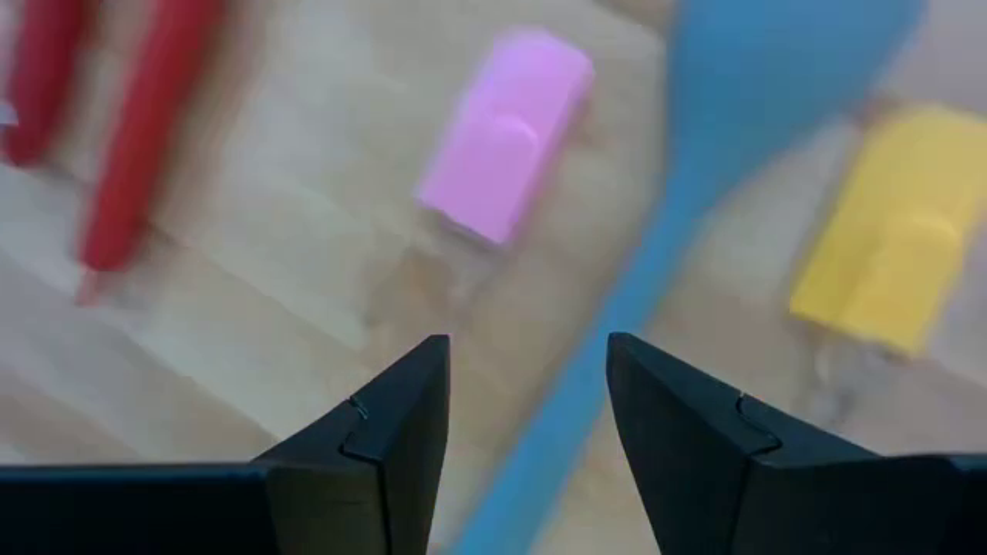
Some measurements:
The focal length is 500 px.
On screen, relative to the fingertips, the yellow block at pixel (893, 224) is higher.
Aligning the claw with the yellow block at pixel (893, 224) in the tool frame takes 9.1 cm to the right and 2.4 cm up.
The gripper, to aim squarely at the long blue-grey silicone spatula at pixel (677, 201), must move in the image up.
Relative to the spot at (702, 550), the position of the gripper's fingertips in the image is higher.
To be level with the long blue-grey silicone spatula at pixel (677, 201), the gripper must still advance 4.1 cm.
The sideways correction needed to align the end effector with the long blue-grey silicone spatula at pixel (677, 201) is 4.1 cm to the right.
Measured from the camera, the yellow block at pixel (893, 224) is 12.5 cm away.
